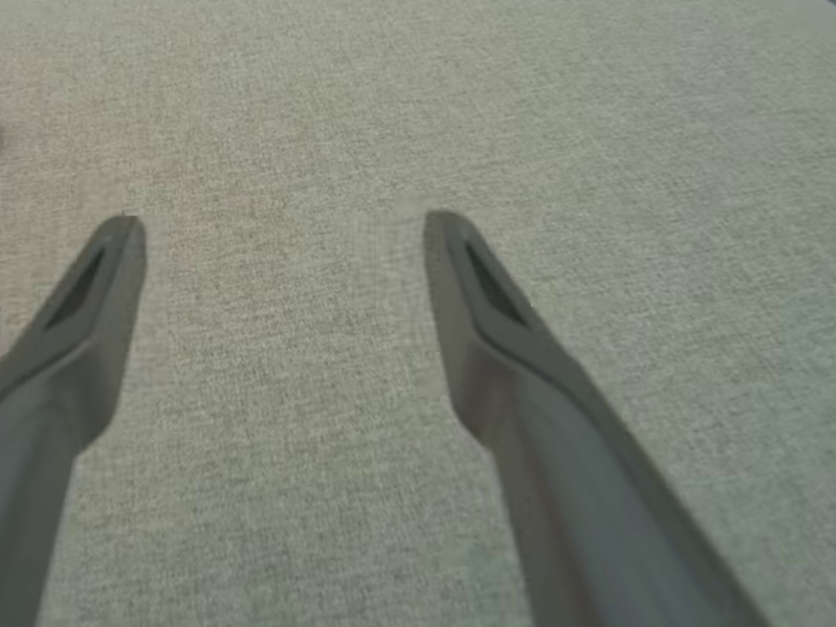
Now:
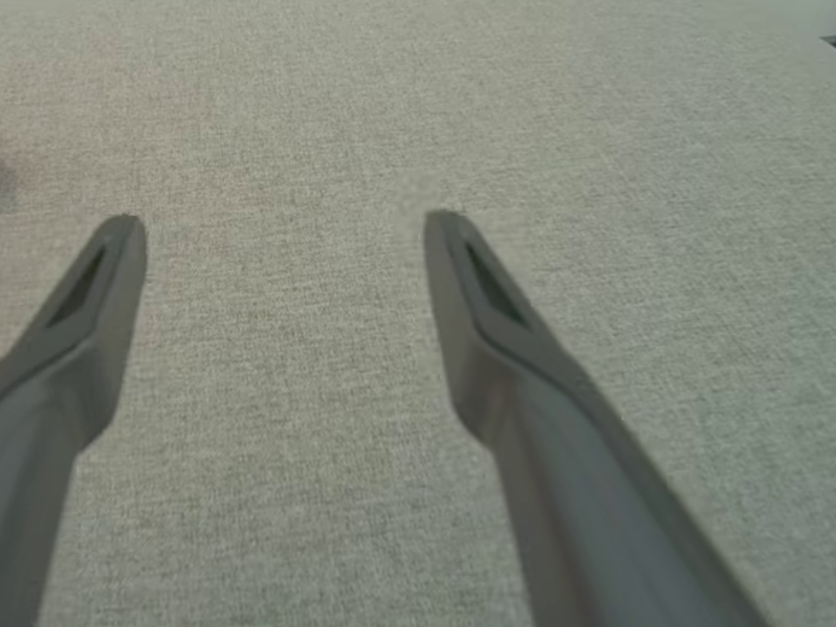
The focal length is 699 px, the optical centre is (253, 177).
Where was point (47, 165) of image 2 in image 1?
out of view
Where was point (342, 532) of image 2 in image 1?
[314, 615]
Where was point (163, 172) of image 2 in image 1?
[108, 186]
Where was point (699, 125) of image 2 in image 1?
[697, 100]
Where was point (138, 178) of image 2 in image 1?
[80, 195]
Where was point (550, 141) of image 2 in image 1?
[535, 127]
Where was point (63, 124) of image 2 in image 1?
out of view
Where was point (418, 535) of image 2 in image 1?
[401, 613]
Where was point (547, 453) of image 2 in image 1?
on the gripper
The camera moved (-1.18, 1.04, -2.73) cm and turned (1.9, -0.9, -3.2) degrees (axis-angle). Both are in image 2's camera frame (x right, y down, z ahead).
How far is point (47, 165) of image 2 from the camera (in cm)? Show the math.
Match in image 1: out of view, so can't triangulate
Estimated depth: about 27.6 cm
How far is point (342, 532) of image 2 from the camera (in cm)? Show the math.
Match in image 1: (314, 615)
Lens distortion: small
Without the rotation = (314, 615) rotated by (-1.9, 0.9, 3.2) degrees = (301, 652)
Parallax in y = 652 - 532 = 120 px
Pixels from centre = 652 - 177 = 475 px
Depth = (focal length * move down - pixels from centre * move ahead) / parallax = (699 * 1.04 - 475 * (-2.73)) / 120 = (726.96 - (-1296.75)) / 120 = 2023.71 / 120 = 16.9 cm
